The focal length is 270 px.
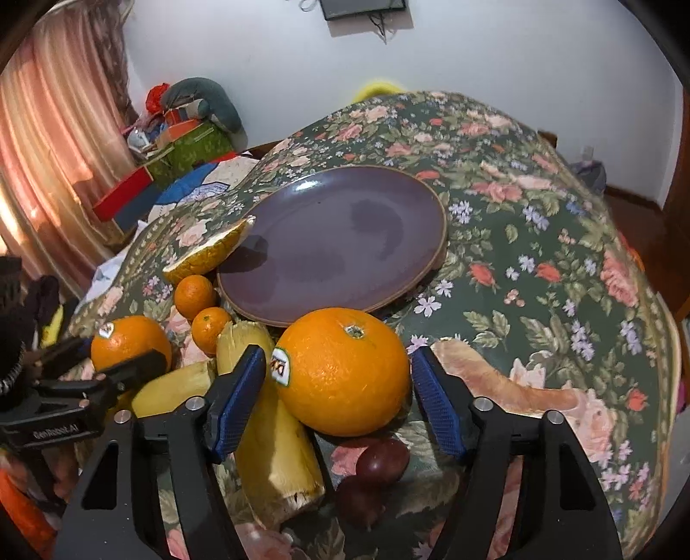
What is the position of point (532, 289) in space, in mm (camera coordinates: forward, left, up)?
(145, -132, -3)

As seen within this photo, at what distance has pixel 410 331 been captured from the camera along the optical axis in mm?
146

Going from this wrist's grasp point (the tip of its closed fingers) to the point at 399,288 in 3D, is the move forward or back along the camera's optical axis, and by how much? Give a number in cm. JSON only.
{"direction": "forward", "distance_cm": 2.7}

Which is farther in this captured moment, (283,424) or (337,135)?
(337,135)

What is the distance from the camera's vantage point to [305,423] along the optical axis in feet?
0.326

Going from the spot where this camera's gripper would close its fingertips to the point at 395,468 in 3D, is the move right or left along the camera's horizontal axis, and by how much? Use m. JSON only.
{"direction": "right", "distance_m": 0.023}

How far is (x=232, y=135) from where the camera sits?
147.6 centimetres

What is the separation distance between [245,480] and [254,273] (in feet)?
0.537

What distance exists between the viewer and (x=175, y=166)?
1.244 meters

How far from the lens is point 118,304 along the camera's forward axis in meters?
0.234

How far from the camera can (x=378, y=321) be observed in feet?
0.389

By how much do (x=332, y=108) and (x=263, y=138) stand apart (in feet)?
1.662

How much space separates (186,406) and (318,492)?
6.2 centimetres

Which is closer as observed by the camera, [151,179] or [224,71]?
[151,179]

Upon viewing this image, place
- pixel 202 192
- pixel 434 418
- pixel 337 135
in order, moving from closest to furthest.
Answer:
pixel 434 418 → pixel 337 135 → pixel 202 192

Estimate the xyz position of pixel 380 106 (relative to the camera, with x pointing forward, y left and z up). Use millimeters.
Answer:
(477, -93, 386)

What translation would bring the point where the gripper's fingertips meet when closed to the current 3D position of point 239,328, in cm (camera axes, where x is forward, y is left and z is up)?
(1.4, 5.6, 1.3)

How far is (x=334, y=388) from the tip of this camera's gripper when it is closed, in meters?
0.039

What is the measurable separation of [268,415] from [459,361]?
0.303 feet

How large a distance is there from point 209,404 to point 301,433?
0.164 ft

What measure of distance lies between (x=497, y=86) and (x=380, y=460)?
1.542 metres

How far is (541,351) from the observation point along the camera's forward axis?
4.62 inches

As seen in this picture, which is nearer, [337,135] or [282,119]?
[337,135]

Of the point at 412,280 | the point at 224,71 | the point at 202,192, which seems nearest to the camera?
the point at 412,280

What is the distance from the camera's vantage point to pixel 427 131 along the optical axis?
16.41 inches

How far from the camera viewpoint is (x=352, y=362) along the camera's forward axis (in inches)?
3.72

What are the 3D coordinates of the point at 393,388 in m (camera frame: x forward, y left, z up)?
(0.096, -0.022, -0.040)
